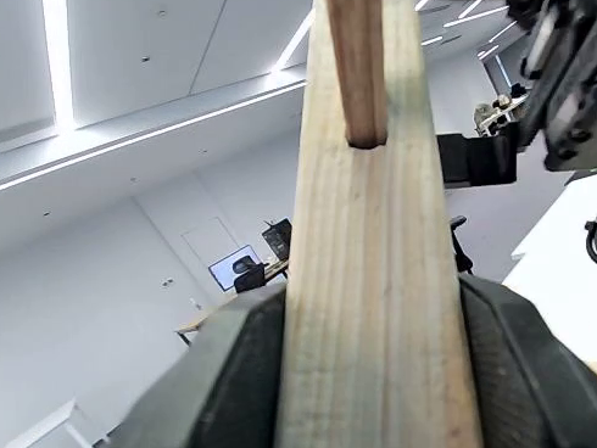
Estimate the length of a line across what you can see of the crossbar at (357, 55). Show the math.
True span ≈ 1.2 cm
Edge pixels: (334, 56), (382, 54)
Span in the image = √((382 − 334)² + (56 − 54)²) = 48 px
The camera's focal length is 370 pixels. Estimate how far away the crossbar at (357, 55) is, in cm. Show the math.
Distance from the camera = focal length × true span ÷ span in the image = 370 × 1.2 ÷ 48 = 9.2 cm
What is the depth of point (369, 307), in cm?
8.2
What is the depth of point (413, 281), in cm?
8.4
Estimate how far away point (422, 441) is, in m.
0.07
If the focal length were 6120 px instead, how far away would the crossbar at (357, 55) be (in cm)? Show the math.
Distance from the camera = focal length × true span ÷ span in the image = 6120 × 1.2 ÷ 48 = 153.0 cm
